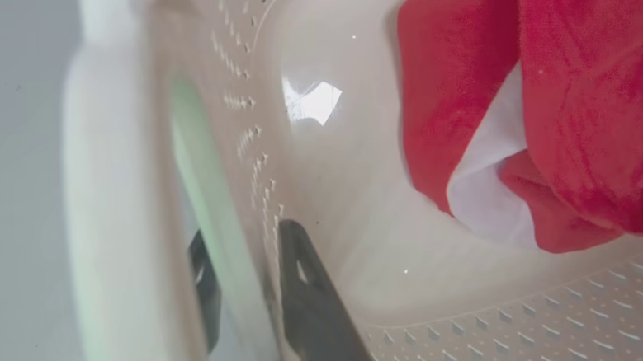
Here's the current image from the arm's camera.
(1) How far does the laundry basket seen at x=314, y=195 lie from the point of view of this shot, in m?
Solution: 0.222 m
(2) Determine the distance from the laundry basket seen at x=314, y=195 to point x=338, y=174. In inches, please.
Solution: 0.7 in
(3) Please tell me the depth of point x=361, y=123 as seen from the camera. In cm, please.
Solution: 22.0 cm
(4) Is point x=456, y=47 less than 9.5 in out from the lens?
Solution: Yep
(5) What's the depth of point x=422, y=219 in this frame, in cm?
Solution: 23.0 cm
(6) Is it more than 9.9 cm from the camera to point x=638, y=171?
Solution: Yep
